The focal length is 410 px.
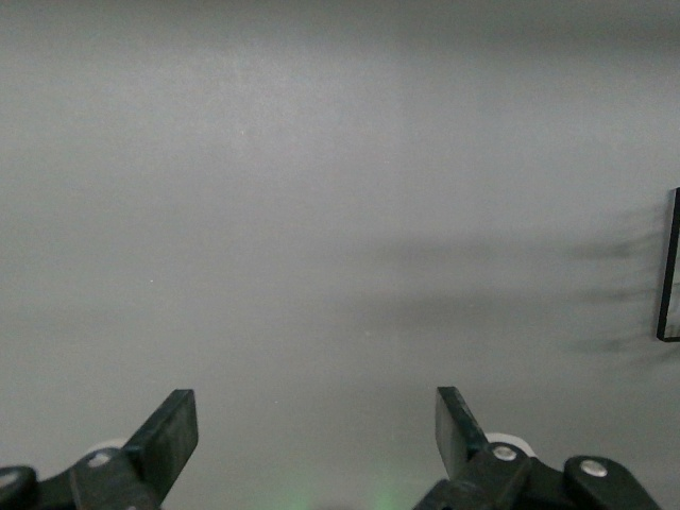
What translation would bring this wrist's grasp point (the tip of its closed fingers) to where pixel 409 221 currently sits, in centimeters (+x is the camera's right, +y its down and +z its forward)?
(10.2, -11.5, 40.6)

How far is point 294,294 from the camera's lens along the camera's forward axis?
1.964 ft

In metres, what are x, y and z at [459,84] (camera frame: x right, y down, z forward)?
(0.149, -0.225, 0.526)

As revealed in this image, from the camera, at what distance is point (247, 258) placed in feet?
1.923

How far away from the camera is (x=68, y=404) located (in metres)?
0.648

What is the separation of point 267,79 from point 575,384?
0.630 metres

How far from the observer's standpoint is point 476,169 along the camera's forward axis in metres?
0.552

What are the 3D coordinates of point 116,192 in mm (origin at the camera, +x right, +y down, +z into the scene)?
(-313, -92, 565)

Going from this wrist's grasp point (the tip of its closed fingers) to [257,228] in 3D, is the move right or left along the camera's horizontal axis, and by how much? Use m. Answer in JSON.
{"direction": "left", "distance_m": 0.109}

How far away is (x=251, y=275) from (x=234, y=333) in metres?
0.095

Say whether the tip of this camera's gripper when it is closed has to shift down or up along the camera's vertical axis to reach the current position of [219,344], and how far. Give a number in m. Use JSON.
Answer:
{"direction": "down", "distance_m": 0.066}

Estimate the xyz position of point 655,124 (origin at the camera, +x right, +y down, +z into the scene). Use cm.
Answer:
(40.8, -17.7, 53.5)

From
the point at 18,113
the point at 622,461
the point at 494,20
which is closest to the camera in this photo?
the point at 494,20

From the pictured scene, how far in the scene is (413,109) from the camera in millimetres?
534

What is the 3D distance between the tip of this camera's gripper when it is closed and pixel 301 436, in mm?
544

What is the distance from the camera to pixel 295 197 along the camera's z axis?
0.564 meters

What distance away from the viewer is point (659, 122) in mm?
534

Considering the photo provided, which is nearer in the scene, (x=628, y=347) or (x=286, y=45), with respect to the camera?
(x=286, y=45)

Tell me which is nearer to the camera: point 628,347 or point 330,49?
point 330,49

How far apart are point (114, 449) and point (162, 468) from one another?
0.056ft

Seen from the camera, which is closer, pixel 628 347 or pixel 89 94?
pixel 89 94

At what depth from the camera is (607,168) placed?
0.549m

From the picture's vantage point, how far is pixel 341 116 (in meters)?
0.537

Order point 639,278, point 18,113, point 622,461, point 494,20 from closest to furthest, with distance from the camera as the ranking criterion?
point 494,20 → point 18,113 → point 639,278 → point 622,461

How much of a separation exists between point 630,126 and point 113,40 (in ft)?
2.222

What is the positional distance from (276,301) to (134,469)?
493 millimetres

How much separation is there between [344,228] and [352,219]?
17 mm
